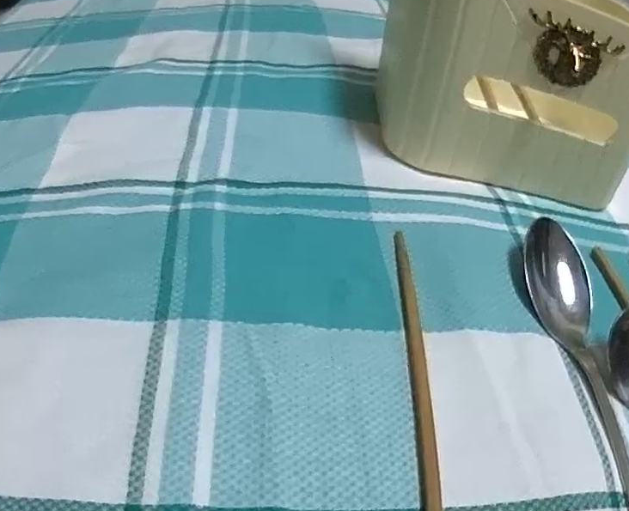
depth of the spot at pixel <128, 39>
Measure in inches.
Roughly 16.9in
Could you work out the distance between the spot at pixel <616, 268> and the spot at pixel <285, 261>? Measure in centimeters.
Roughly 18.7cm
